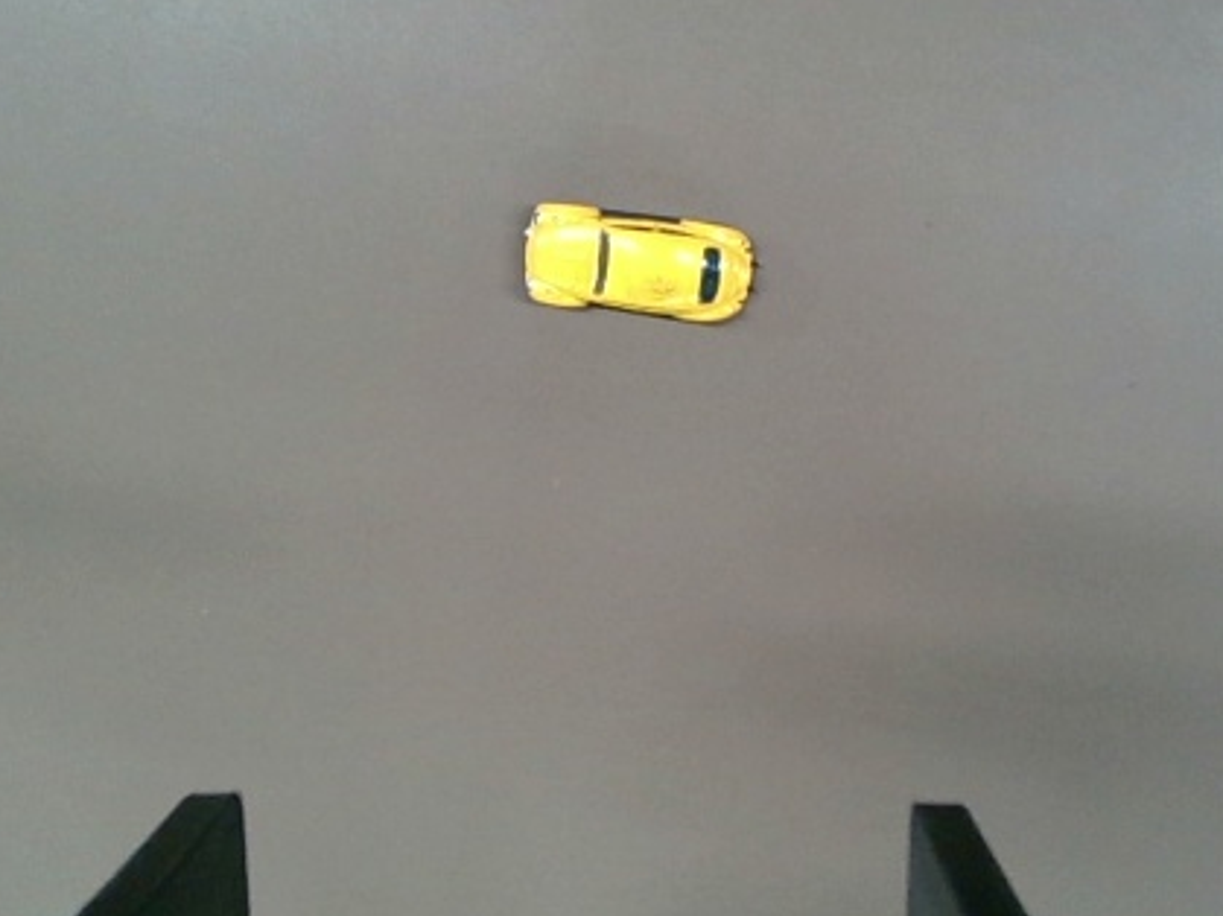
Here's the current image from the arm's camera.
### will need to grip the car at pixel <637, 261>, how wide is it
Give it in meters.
I'd estimate 0.044 meters.

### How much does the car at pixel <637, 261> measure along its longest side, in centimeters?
close to 10.9 centimeters

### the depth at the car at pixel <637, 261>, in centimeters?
Somewhere near 51.7 centimeters.

